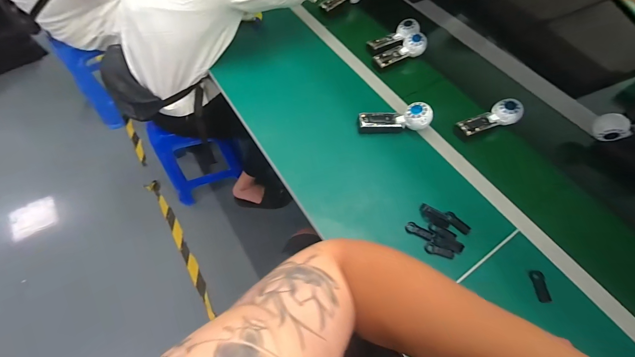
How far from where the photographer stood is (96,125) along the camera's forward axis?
82.85 inches

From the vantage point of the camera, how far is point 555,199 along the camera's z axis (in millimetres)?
696

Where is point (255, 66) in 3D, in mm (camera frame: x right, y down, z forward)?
(-174, -316, 768)

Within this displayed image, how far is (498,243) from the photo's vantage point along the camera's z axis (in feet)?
1.762

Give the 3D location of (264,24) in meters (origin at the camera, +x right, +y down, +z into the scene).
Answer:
(-0.166, -0.482, 0.851)

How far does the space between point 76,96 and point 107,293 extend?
1.671m

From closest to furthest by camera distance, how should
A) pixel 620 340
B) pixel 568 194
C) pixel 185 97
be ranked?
1. pixel 620 340
2. pixel 568 194
3. pixel 185 97

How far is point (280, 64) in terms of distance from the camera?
2.513ft

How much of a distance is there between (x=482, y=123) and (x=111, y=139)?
8.309 ft

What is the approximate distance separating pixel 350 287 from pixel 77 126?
257.6cm

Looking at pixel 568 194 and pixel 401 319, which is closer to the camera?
pixel 401 319

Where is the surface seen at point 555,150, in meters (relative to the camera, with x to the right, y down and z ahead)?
(0.698, -0.083, 0.800)

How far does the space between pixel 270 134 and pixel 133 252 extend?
0.970 meters

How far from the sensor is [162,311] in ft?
3.838

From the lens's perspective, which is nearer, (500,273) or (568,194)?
(500,273)

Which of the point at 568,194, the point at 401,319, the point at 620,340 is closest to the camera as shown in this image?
the point at 401,319

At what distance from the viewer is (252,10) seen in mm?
672

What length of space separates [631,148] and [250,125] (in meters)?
0.902

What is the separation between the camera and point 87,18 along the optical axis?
112.7 centimetres

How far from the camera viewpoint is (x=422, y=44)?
0.777 m

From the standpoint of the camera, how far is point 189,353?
0.590 ft

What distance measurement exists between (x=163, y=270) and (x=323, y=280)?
1.212 metres

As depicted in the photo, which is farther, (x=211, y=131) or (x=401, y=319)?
(x=211, y=131)
